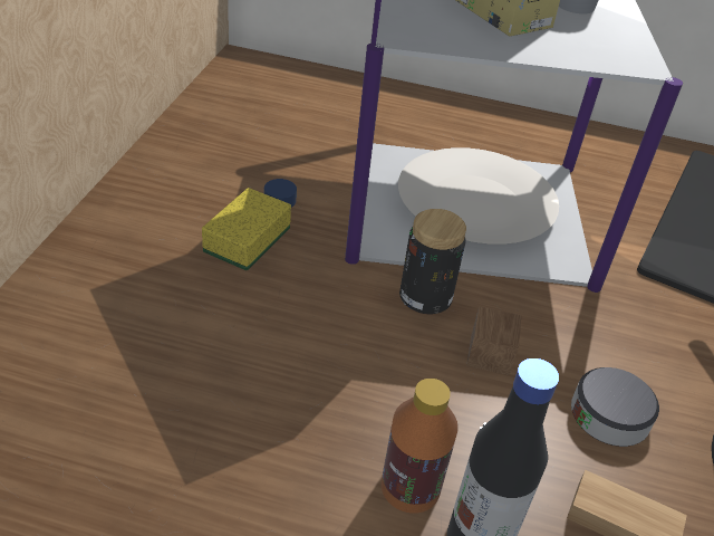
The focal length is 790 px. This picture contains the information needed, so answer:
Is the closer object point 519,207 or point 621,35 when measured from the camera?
point 621,35

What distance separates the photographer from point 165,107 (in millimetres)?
1244

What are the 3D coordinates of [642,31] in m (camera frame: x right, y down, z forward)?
(0.327, -0.271, 0.911)

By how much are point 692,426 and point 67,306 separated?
70.7cm

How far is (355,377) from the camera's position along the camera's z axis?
865mm

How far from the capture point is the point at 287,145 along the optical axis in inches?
47.19

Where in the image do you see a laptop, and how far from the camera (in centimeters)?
(712, 259), 106.0 centimeters

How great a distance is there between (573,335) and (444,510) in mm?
301

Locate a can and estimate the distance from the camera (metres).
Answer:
(615, 407), 0.821 metres

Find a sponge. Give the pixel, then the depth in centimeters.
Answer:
(247,228), 97.9 centimeters

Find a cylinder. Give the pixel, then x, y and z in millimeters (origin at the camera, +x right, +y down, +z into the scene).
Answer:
[281, 190], at (-102, -105, 1076)

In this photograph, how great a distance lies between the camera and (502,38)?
865mm

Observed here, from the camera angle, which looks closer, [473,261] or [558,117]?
[473,261]

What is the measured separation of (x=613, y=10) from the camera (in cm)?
95.0

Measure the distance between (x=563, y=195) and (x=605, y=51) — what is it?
0.32m

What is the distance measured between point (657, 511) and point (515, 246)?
40.9 centimetres

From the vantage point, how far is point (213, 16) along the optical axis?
1342mm

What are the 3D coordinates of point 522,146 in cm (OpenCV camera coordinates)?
(26.2, -19.2, 125.5)

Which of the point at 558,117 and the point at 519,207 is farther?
the point at 558,117

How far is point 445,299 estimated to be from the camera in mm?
935

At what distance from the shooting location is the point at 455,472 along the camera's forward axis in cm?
78.4
